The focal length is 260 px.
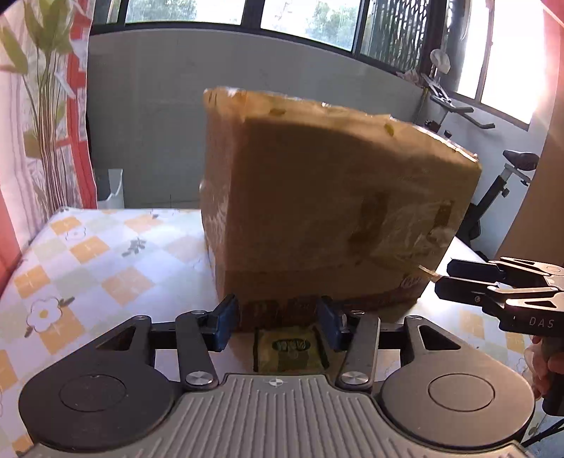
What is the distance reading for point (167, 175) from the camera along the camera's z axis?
1339 mm

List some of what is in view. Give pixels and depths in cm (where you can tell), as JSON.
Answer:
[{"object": "curtain", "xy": [42, 116]}, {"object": "white bin", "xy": [111, 188], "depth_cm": 90.8}, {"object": "exercise bike", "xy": [500, 183], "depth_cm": 100.5}, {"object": "tall brown cardboard box", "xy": [335, 197], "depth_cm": 19.1}, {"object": "flower-and-check cloth", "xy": [88, 254], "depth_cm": 31.0}, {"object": "small green packet", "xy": [289, 346], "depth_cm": 24.1}]

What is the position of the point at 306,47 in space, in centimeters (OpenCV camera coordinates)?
(16.5, -106.7, 118.1)

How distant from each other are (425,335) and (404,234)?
178 millimetres

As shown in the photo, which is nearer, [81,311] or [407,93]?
[81,311]

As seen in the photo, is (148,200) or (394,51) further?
(394,51)

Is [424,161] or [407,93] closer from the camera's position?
[424,161]

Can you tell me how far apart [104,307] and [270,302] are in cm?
19.2

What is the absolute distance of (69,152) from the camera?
0.456 metres

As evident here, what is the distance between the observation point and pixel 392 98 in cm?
154.7

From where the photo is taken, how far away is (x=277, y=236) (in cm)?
19.8

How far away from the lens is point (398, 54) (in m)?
1.538

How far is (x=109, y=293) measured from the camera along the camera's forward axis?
0.265 meters

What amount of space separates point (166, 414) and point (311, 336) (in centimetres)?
22.4

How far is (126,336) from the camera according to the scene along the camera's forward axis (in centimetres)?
8.0

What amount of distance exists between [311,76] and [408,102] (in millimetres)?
839

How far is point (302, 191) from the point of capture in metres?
0.181

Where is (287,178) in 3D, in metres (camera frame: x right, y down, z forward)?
(0.007, -0.040, 0.173)
